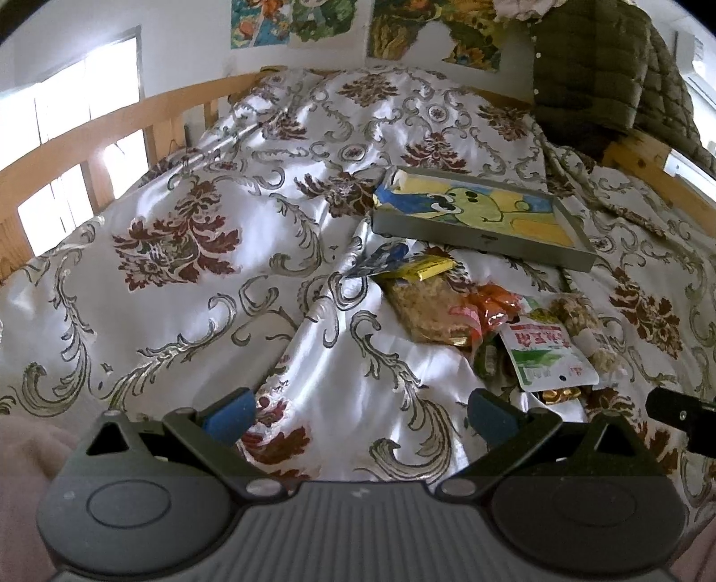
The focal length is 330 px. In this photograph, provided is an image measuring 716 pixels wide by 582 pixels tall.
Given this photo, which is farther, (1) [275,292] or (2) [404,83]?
(2) [404,83]

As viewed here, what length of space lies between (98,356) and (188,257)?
14.7 centimetres

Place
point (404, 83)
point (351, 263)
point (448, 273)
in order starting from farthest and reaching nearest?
1. point (404, 83)
2. point (448, 273)
3. point (351, 263)

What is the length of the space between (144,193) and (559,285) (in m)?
0.608

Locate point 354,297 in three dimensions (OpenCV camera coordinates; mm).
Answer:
(-8, -12, 324)

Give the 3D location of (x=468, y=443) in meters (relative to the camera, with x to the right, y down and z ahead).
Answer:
(0.081, 0.102, 0.230)

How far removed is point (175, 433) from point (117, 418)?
19 mm

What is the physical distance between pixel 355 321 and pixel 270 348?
0.284 feet

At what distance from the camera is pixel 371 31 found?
3.107ft

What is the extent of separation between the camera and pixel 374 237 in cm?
46.6

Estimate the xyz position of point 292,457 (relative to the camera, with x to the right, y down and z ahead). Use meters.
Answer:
(-0.049, 0.102, 0.210)

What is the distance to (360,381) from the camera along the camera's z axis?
26.9 cm

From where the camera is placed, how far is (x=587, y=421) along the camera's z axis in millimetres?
271

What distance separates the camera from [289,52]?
39.57 inches

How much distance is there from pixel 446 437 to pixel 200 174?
0.453 meters

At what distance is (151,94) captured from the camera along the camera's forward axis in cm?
106.5

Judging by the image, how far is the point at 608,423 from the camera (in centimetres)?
7.2

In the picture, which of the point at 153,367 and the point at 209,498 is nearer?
the point at 209,498

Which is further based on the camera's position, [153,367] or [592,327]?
[592,327]

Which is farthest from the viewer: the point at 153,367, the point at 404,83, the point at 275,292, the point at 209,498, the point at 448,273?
the point at 404,83

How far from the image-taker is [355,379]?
26.9 cm

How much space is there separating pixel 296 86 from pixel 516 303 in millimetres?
1024

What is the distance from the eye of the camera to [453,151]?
29.08 inches
